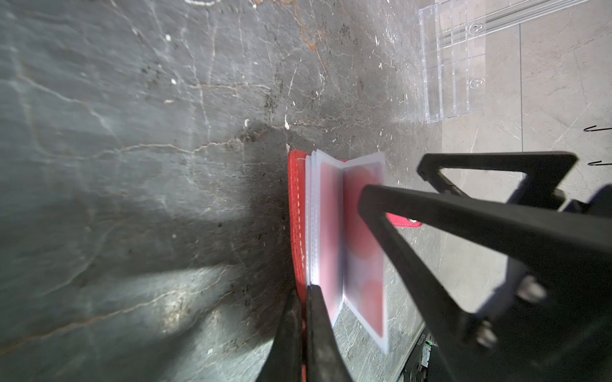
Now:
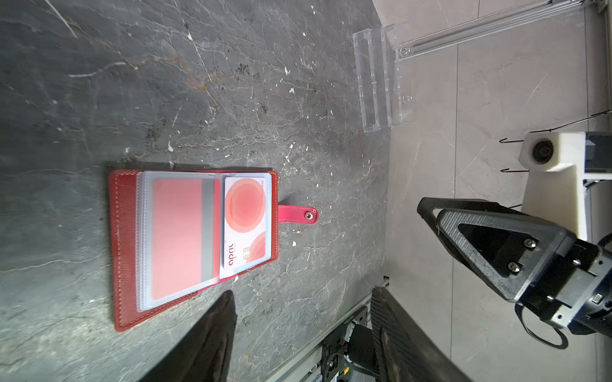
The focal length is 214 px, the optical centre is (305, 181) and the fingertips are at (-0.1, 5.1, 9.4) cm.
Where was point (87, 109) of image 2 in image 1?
[204, 55]
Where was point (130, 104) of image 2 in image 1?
[248, 57]
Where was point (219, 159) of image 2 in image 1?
[327, 143]
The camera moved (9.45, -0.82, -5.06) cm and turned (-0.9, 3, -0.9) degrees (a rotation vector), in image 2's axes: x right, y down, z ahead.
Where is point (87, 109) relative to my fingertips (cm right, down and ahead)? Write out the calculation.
Match in image 1: (204, 55)
Lens distortion: small
Without the rotation = (204, 55) rotated by (0.9, -3, 0.9) degrees = (191, 45)
Disparity in x = 191 - 87 = 104 px
Pixels from centre = 191 - 305 = -114 px
Depth = (focal length * move right - pixels from centre * move ahead) / disparity = (214 * 9.45 - (-114) * (-5.06)) / 104 = (2022.3 - 576.84) / 104 = 1445.46 / 104 = 13.9 cm
Right of the camera ≈ -14.2 cm
Down from the camera ≈ -4.3 cm
From the fingertips = (right, down, depth) - fingertips = (-14.2, -4.3, 13.9) - (-0.1, 5.1, 9.4) = (-14.1, -9.4, 4.5) cm
If I closed now, would that point be between the fingertips? no
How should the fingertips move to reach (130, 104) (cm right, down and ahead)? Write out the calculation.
Match in image 1: (248, 57)
Lens distortion: small
Without the rotation = (248, 57) rotated by (0.9, -3, 0.9) degrees = (237, 50)
Disparity in x = 237 - 130 = 107 px
Pixels from centre = 237 - 305 = -68 px
Depth = (focal length * move right - pixels from centre * move ahead) / disparity = (214 * 9.45 - (-68) * (-5.06)) / 107 = (2022.3 - 344.08) / 107 = 1678.22 / 107 = 15.7 cm
Right of the camera ≈ -12.9 cm
Down from the camera ≈ -5.2 cm
From the fingertips = (right, down, depth) - fingertips = (-12.9, -5.2, 15.7) - (-0.1, 5.1, 9.4) = (-12.8, -10.3, 6.3) cm
If I closed now, would that point be between the fingertips? no
